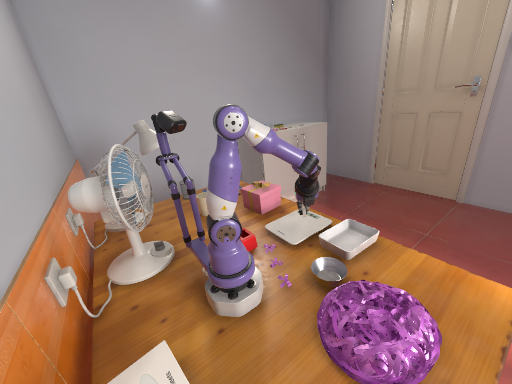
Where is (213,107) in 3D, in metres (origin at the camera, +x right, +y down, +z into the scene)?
(-0.393, -0.781, 1.985)

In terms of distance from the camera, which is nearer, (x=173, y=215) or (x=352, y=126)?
(x=173, y=215)

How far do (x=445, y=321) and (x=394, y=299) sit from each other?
0.12m

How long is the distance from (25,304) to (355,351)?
22.00 inches

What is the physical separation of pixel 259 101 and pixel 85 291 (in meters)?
2.10

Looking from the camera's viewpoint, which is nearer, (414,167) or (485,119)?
(485,119)

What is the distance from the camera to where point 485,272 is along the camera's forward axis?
1.27 metres

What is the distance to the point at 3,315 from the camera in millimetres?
293

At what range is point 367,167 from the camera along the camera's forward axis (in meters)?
2.67

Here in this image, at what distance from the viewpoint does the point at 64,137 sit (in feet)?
4.44

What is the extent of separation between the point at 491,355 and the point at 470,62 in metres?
2.30

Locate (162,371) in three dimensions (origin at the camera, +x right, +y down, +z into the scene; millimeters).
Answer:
(-159, 305, 365)

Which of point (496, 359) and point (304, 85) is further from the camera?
point (304, 85)

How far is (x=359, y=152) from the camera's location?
2.70 metres

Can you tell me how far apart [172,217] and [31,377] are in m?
0.76

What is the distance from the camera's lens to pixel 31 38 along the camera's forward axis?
126.0cm

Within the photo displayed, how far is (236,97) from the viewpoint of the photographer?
6.862ft

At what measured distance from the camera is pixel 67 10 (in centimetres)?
131.4

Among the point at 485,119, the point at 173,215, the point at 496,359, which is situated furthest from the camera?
the point at 485,119

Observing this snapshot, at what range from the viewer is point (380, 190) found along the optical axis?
8.072ft

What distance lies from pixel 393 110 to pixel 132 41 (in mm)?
2448

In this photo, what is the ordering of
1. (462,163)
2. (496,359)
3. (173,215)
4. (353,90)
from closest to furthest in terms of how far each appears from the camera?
(496,359)
(173,215)
(462,163)
(353,90)

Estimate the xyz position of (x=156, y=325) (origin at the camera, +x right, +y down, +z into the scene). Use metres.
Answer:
(-0.238, 0.319, 0.513)
